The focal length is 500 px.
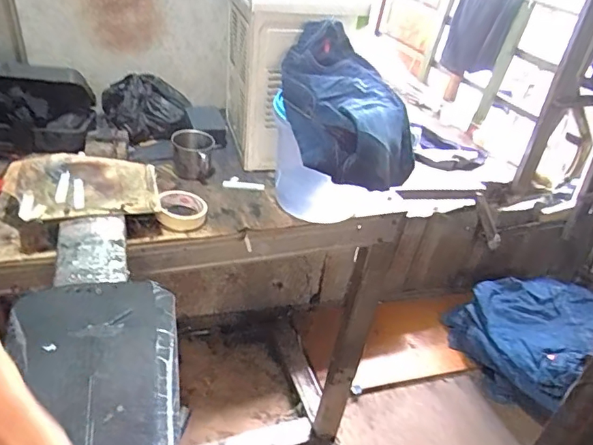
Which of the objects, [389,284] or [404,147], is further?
[389,284]

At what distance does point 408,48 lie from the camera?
101.09 inches

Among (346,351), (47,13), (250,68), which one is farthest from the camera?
(346,351)

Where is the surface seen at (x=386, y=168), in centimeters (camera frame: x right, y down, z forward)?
(14.2, -8.6, 79.8)

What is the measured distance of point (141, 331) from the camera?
2.019 feet

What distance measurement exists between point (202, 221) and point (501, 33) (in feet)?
6.30

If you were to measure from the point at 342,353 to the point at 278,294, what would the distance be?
1.600ft

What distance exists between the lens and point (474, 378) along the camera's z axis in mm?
1820

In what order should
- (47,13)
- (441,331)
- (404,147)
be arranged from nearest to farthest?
(404,147), (47,13), (441,331)

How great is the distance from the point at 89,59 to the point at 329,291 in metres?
1.12

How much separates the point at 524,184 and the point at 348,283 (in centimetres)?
84.0

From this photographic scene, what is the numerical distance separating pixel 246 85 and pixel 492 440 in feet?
4.32

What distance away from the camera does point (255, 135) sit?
107.1 centimetres

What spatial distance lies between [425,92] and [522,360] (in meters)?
1.30

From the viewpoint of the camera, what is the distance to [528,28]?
2124mm

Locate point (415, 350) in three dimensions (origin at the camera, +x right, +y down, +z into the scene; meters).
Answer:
(0.435, 0.466, 1.816)

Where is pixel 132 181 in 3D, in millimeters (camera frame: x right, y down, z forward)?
(-291, -73, 879)

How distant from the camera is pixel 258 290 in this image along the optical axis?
5.758ft

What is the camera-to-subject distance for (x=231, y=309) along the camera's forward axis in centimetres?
183.5

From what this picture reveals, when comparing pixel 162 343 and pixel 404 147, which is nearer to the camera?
pixel 162 343

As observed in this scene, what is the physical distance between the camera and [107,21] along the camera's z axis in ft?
3.90

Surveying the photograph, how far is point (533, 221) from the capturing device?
2149mm

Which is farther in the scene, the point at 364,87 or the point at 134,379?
the point at 364,87
